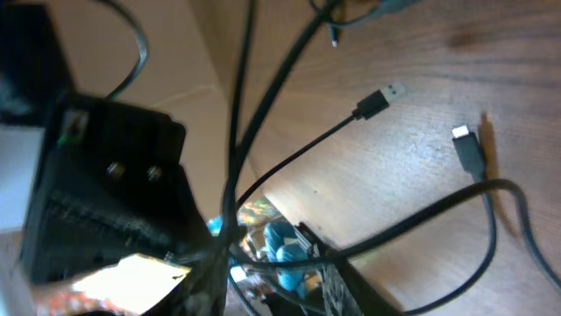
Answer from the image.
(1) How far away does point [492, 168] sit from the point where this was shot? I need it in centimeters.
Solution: 16.8 centimeters
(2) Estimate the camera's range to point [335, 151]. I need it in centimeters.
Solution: 34.4 centimeters
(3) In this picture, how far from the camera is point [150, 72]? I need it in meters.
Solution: 0.786 meters
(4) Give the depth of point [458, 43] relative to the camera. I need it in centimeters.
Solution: 15.4 centimeters
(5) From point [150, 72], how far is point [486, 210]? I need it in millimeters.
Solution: 822 millimeters
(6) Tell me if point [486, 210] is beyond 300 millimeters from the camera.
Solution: no
